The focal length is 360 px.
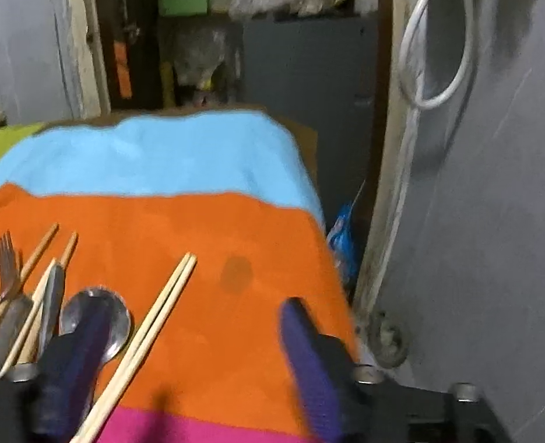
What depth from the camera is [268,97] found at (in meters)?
1.078

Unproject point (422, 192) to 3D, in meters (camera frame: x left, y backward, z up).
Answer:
(-0.401, -0.886, 0.073)

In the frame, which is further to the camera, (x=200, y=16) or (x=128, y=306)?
(x=200, y=16)

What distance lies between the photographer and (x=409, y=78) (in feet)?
2.217

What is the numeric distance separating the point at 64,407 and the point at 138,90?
140.3 centimetres

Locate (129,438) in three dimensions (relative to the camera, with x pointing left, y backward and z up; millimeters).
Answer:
(59, -132, -100)

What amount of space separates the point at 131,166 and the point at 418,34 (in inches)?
26.19

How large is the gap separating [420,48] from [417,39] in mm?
20

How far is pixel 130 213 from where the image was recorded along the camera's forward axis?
0.283 meters

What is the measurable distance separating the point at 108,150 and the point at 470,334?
0.806 metres

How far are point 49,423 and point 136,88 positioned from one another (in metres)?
1.407

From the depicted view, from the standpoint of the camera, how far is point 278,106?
3.618 feet

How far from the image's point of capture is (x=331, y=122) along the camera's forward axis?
1.172 meters

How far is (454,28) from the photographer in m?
0.629

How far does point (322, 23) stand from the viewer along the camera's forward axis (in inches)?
38.81

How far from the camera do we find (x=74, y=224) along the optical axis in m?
0.268

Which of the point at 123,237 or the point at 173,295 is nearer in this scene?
the point at 173,295

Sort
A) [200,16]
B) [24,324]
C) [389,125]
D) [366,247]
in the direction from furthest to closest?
[200,16], [366,247], [389,125], [24,324]

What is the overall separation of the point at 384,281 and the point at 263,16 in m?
0.924

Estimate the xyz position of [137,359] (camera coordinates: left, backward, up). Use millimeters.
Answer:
(68, -168, -73)

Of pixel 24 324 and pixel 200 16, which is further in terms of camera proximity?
pixel 200 16

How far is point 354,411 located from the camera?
2.84 inches

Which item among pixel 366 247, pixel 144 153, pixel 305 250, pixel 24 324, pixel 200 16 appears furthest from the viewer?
pixel 200 16
